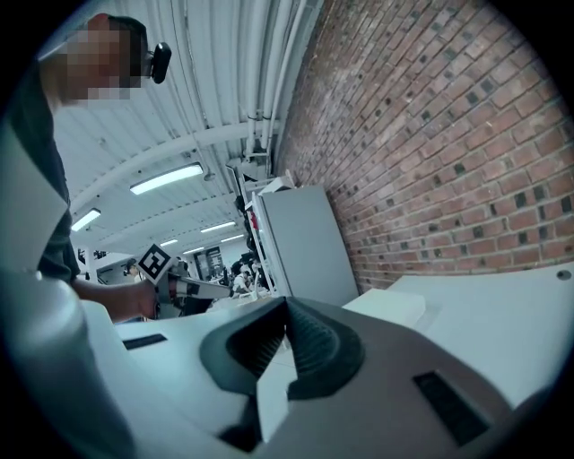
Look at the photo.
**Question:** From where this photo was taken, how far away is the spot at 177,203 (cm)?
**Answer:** It's about 271.7cm away.

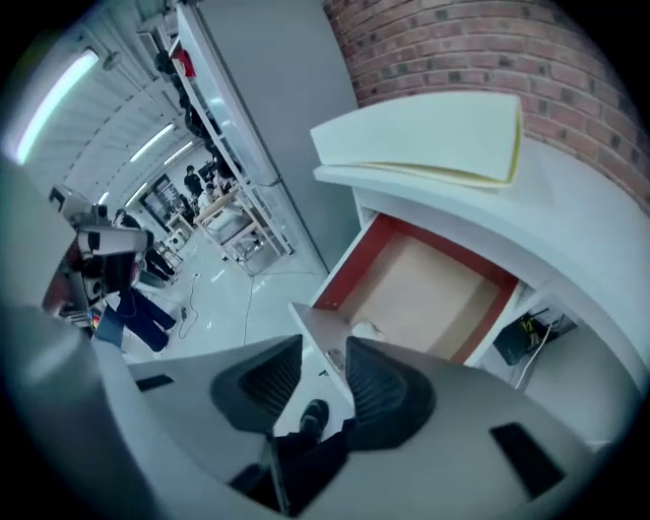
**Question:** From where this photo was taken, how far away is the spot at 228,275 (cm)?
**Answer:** It's about 145.8cm away.

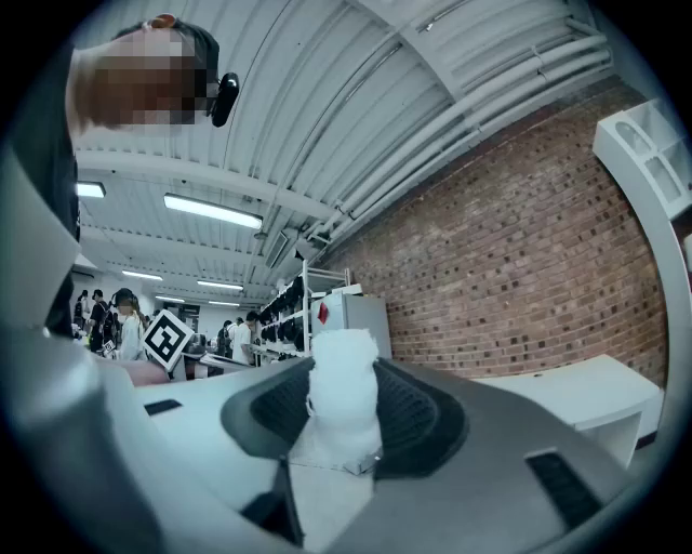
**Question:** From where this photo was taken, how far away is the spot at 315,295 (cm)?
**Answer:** It's about 143.8cm away.

